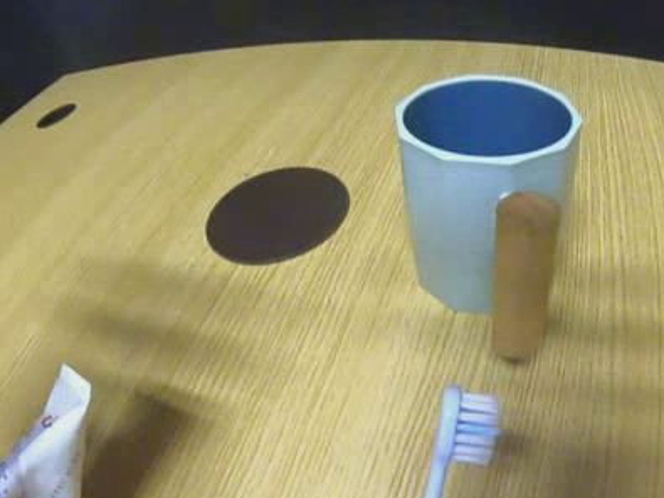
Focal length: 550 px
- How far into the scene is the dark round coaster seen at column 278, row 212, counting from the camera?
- The dark round coaster seen at column 278, row 212 lies at roughly 34.3 centimeters from the camera.
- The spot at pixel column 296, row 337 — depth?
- The image puts the spot at pixel column 296, row 337 at a depth of 26.4 centimeters.
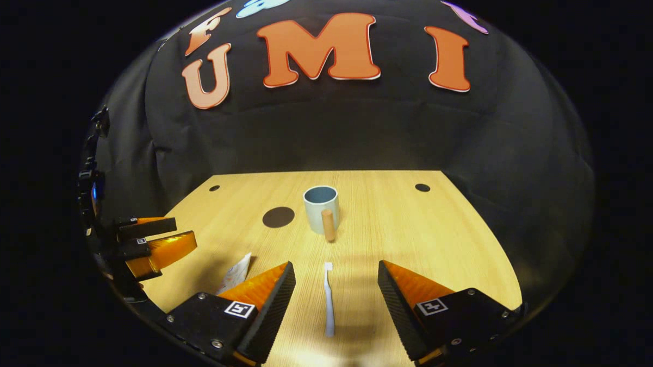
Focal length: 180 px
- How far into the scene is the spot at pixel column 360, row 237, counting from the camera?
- The spot at pixel column 360, row 237 lies at roughly 42.4 centimeters from the camera.
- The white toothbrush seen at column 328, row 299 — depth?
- The image puts the white toothbrush seen at column 328, row 299 at a depth of 27.3 centimeters.
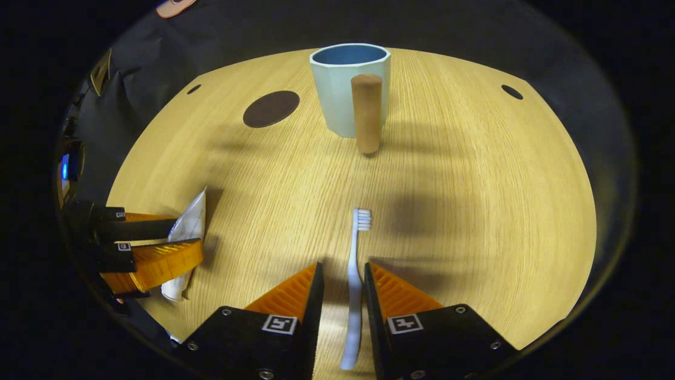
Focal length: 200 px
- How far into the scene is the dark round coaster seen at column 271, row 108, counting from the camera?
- The dark round coaster seen at column 271, row 108 lies at roughly 28.5 centimeters from the camera.
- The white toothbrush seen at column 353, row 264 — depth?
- The image puts the white toothbrush seen at column 353, row 264 at a depth of 16.1 centimeters.
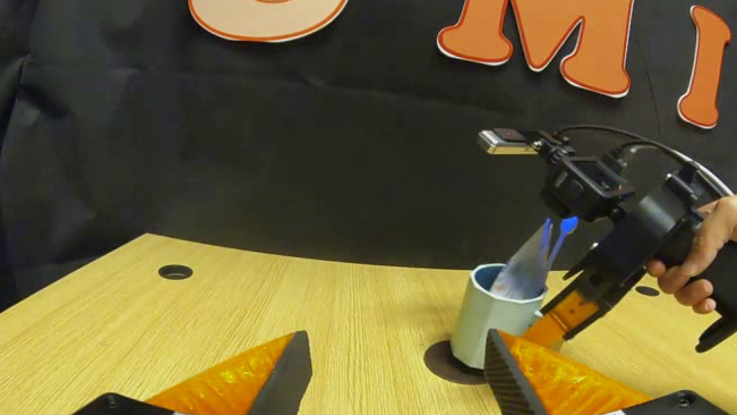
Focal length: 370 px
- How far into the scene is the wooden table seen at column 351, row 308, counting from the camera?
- The wooden table seen at column 351, row 308 lies at roughly 50.5 centimeters from the camera.
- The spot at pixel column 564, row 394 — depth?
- The image puts the spot at pixel column 564, row 394 at a depth of 8.5 centimeters.
